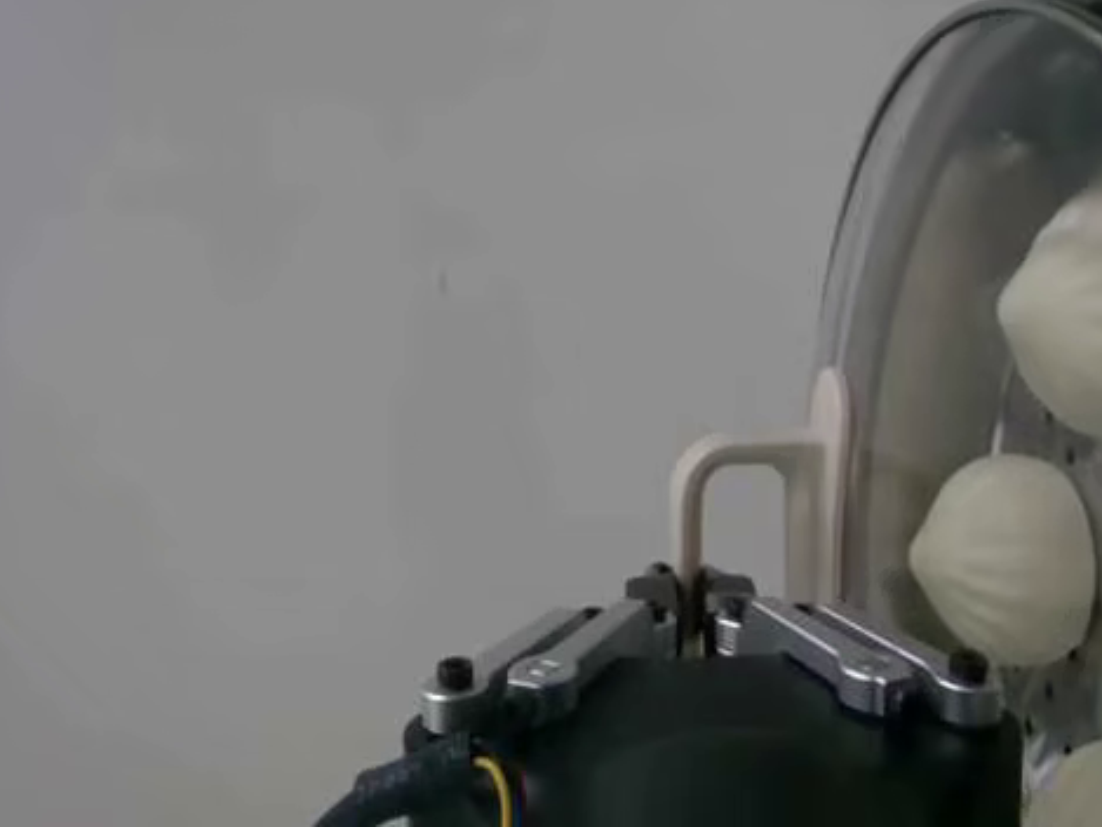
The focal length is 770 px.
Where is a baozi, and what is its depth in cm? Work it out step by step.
Location: (1002, 546)
Edges: (1002, 456), (1002, 663)
Size in the image = 663 − 456 = 207 px
Real size ≈ 7.4 cm
Depth = focal length × real size ÷ size in the image = 770 × 7.4 ÷ 207 = 27.5 cm
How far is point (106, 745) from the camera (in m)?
0.54
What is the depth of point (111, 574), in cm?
54.3
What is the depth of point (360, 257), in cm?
53.9
